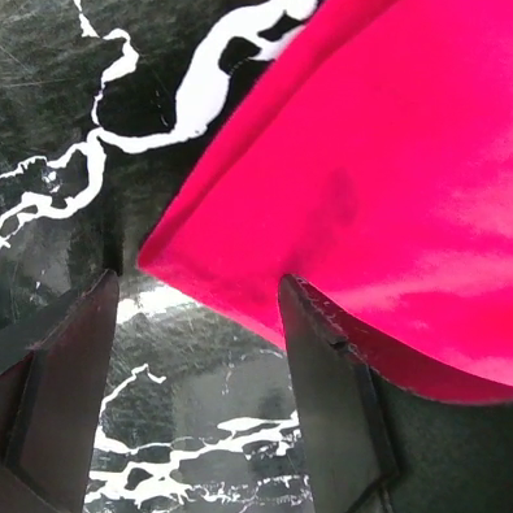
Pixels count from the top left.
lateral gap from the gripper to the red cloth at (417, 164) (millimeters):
right 57
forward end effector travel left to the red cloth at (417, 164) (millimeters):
15
